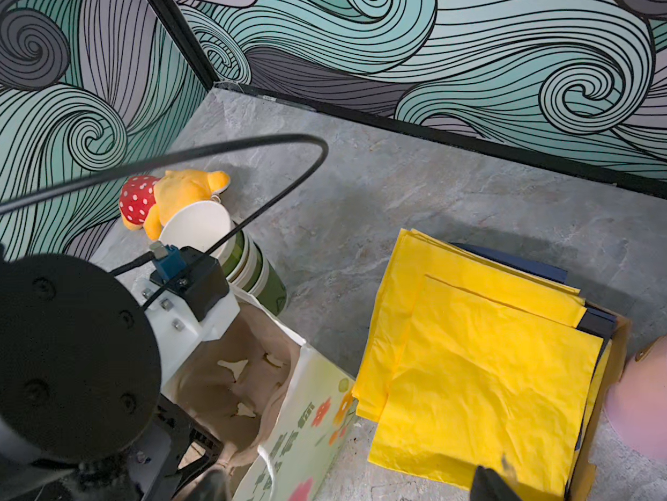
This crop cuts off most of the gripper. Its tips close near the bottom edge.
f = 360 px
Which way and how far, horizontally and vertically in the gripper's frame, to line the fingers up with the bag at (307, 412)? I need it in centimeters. 3.1 centimeters to the left, then 14.1 centimeters down
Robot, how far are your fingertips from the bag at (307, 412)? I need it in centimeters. 22.0 centimeters
